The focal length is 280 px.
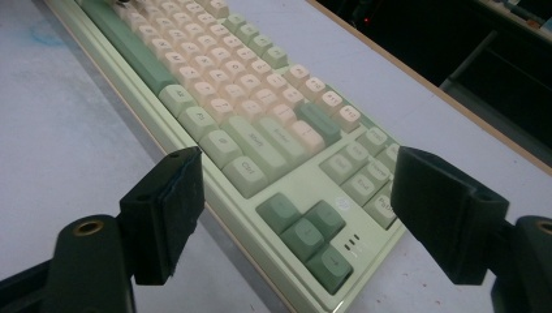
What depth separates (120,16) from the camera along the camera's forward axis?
22.5 cm

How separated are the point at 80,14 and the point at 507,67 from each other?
166.8 cm

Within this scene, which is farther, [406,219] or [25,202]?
[25,202]

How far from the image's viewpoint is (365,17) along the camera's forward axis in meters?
1.84

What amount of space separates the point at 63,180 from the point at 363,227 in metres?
0.17

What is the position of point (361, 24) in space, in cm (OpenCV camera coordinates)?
(56.5, -87.0, 185.6)

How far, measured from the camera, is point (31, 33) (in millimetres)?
216

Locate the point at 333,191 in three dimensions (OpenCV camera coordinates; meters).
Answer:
(0.037, 0.022, 0.178)

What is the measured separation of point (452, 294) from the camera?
0.19 metres

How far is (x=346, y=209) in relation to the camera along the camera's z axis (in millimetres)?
171

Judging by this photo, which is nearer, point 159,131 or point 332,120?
point 159,131

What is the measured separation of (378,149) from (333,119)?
0.04 meters

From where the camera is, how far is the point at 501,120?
1.39 meters

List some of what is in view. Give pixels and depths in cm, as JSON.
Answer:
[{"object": "arrow keys", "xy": [306, 235], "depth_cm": 14.4}]

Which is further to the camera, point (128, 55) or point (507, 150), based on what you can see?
point (507, 150)

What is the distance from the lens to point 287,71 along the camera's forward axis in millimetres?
239

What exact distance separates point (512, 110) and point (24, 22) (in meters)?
1.76

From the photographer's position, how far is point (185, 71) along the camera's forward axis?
0.20 m
